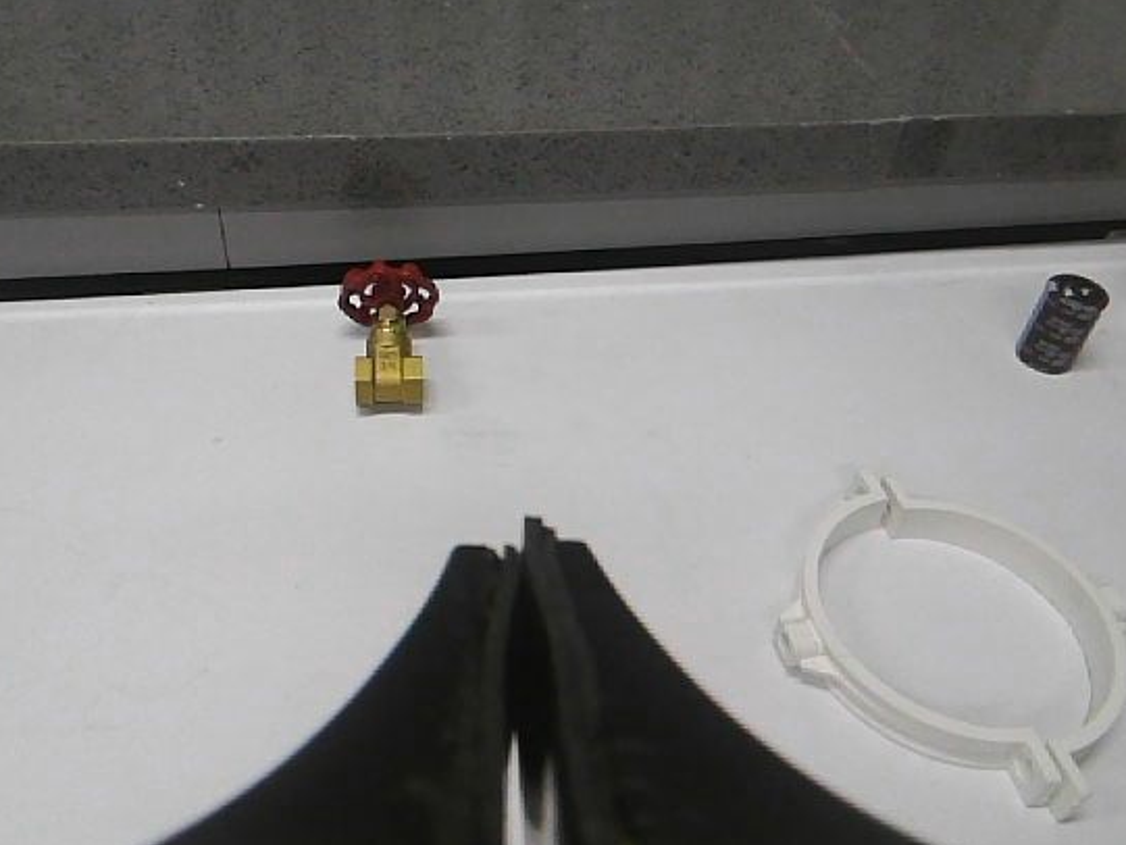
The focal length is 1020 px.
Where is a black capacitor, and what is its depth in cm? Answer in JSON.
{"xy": [1070, 302], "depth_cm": 51.6}
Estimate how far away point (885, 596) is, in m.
0.441
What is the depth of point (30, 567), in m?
0.433
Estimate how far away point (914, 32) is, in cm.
63.0
